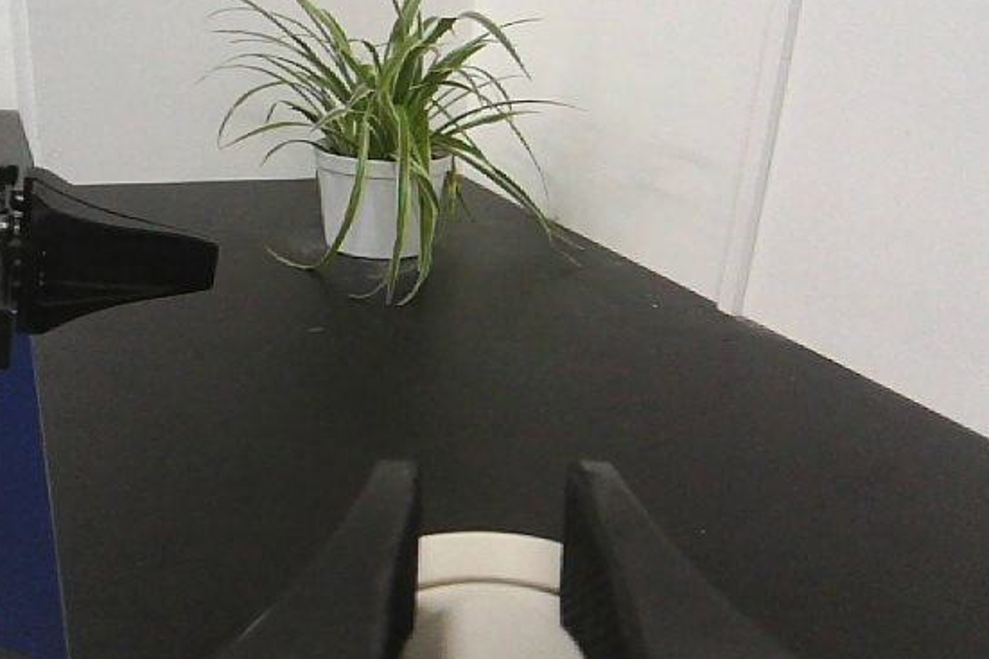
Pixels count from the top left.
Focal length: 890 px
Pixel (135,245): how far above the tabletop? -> It's 25.1 cm up.
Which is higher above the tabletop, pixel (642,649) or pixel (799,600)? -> It's pixel (642,649).
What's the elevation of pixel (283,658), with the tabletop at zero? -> It's 30.7 cm up.
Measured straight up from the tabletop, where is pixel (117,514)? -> Its height is 0.0 cm.
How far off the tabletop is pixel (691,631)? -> Its height is 31.0 cm.
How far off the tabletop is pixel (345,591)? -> Its height is 30.7 cm.
